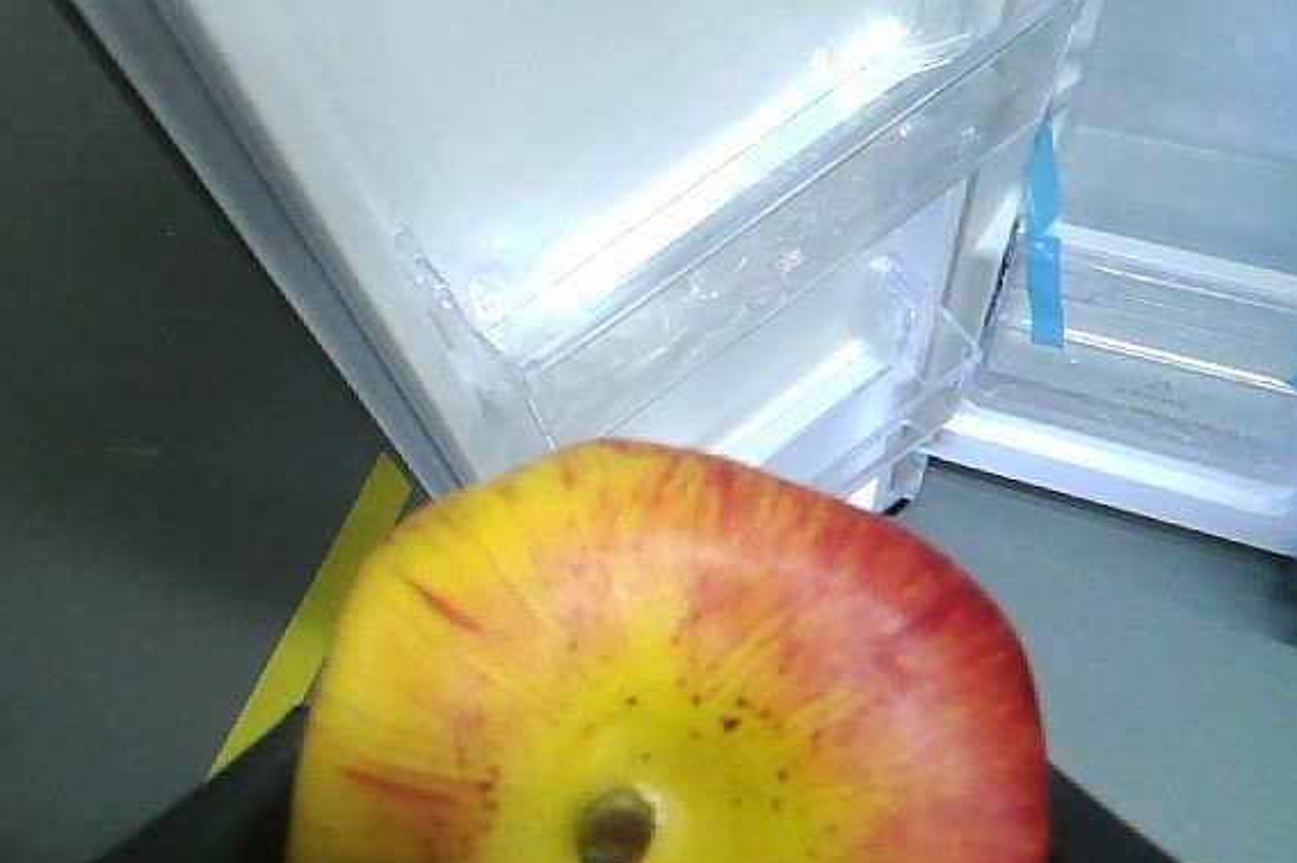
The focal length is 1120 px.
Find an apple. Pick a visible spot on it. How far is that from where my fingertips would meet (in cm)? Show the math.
Where the fingertips would meet: at (657, 786), depth ~ 12.0 cm
Apple: at (674, 775), depth ~ 8.8 cm
Ahead = object depth - fingertip depth = 8.8 - 12.0 = -3.2 cm
Right of the fingertips ~ 0.1 cm
Down from the fingertips ~ -0.9 cm
Total distance = sqrt(ahead**2 + right**2 + down**2) = sqrt((-3.2)**2 + 0.1**2 + (-0.9)**2) = 3.3 cm
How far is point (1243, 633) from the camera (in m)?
1.10
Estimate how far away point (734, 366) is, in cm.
68.5
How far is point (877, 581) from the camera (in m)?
0.09
